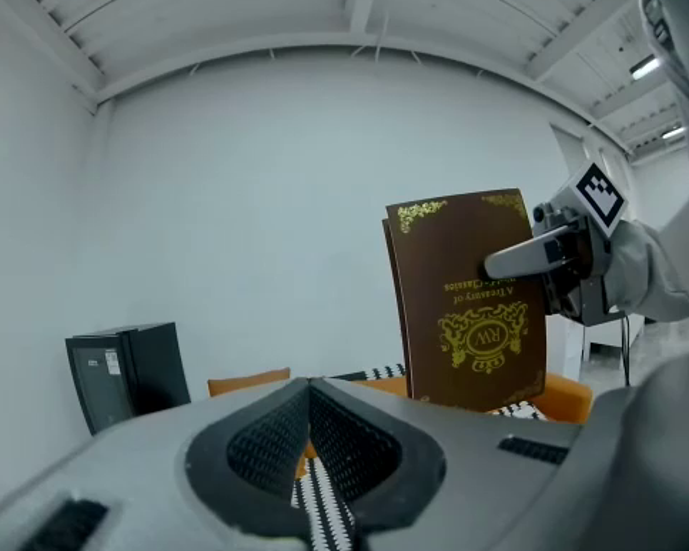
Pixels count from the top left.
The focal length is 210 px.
the spot at (253,270)–the spot at (257,361) distance (inches) = 17.8
book (x, y) = (471,304)
distance camera to the spot at (448,183) (inches) = 47.1
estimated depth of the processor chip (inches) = not found
